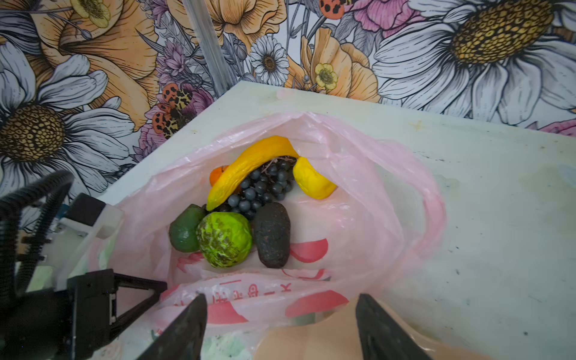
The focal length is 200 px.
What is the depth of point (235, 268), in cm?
28.6
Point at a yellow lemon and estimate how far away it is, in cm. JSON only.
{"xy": [312, 182], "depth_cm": 30.4}
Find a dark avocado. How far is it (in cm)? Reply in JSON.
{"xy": [272, 238], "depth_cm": 26.1}
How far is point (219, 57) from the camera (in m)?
0.605
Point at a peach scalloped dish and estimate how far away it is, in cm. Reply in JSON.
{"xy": [312, 342], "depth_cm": 18.1}
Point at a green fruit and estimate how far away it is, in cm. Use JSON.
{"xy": [184, 228], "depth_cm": 28.6}
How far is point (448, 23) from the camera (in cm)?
31.9
